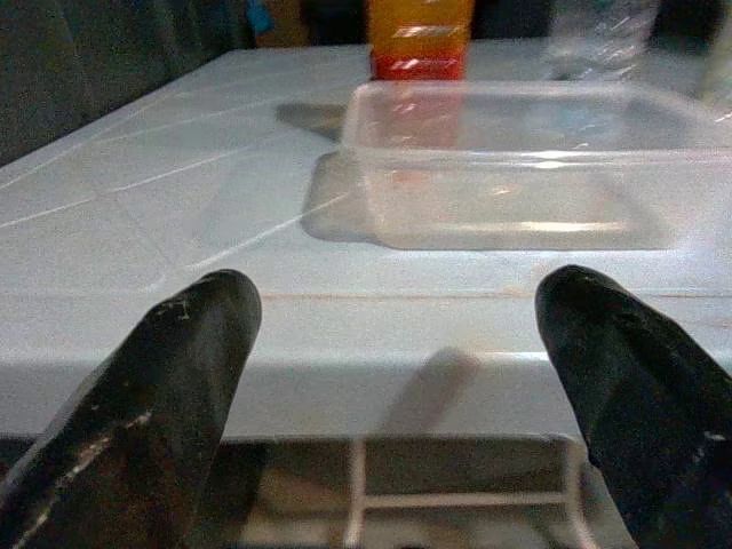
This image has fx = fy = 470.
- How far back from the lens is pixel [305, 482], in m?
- 0.865 metres.
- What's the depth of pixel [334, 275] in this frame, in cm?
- 18.7 centimetres.
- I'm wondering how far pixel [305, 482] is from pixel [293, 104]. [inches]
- 27.4 inches.
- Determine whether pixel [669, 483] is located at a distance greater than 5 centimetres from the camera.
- Yep.
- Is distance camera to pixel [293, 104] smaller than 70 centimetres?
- Yep.
